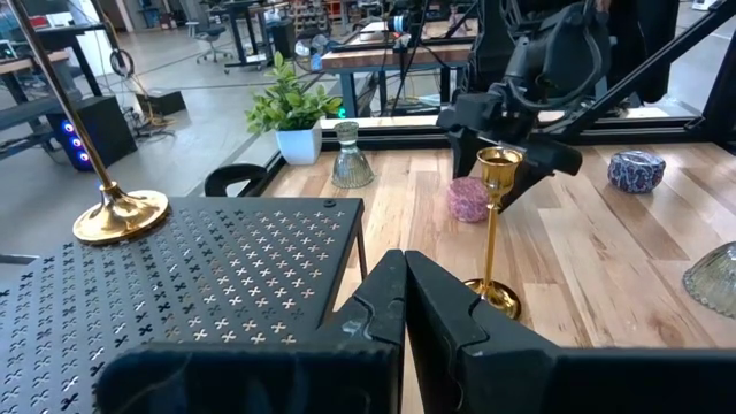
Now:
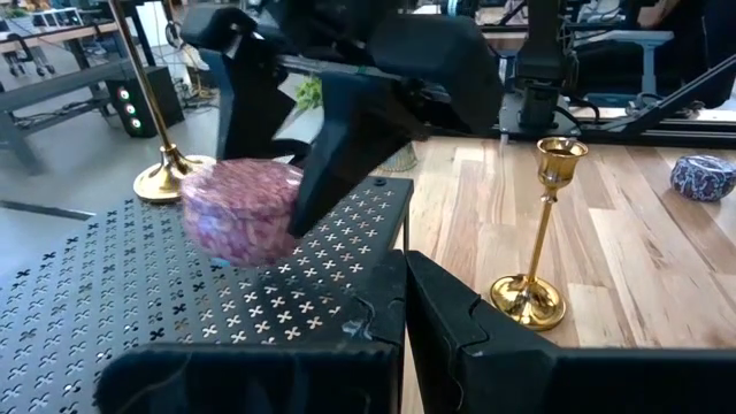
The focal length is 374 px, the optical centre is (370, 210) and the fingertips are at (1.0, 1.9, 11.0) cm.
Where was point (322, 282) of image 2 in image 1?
[274, 311]
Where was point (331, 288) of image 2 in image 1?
[283, 316]
